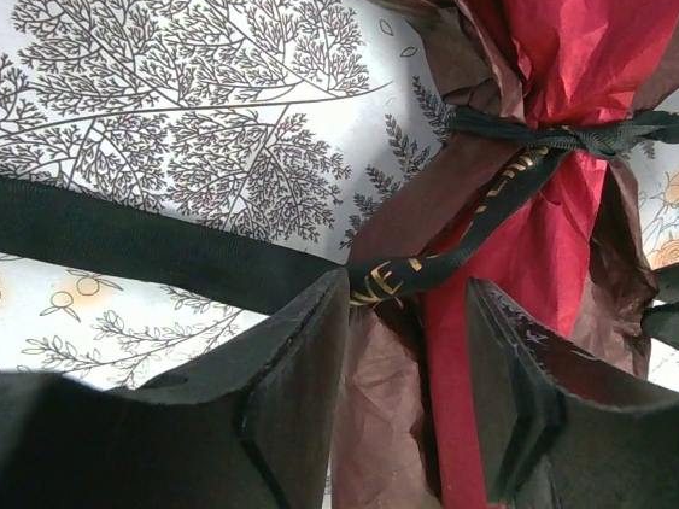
Prompt: I need to know whether the black ribbon at pixel <81, 232> is less than 0.05m from the hand's fingertips. Write 1 for yes and 0 for no.
Response: 0

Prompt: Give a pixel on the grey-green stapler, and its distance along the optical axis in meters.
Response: I'd need a view that shows the grey-green stapler, and this one doesn't.

